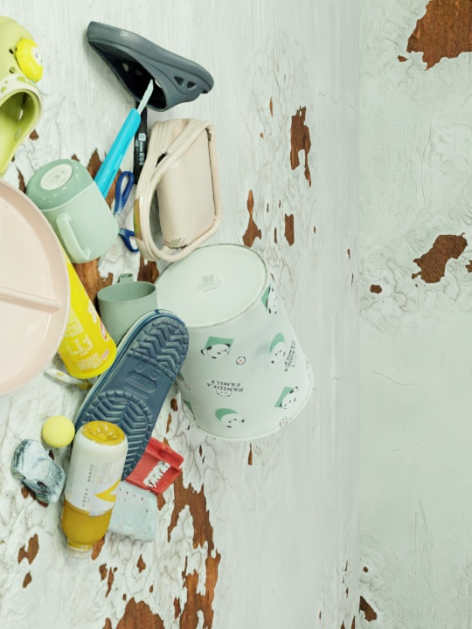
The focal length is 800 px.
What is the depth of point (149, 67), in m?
1.107
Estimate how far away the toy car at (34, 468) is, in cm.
98.0
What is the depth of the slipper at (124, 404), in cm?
107.9
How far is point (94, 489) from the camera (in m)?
0.995
